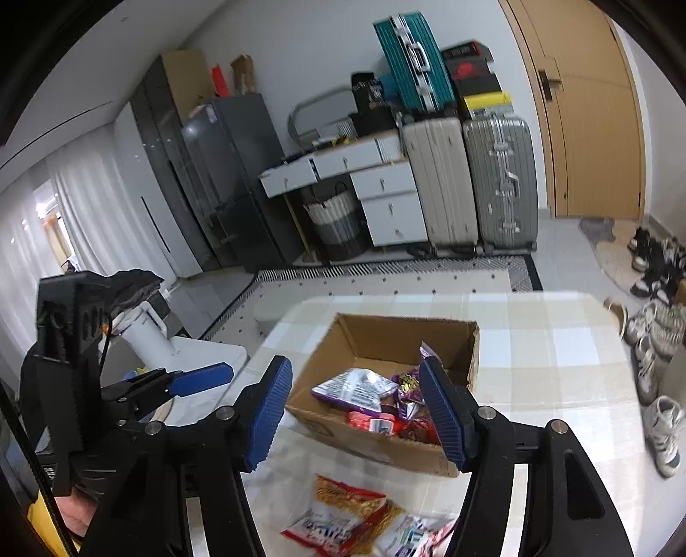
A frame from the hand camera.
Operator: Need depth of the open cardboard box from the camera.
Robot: 39.4 cm
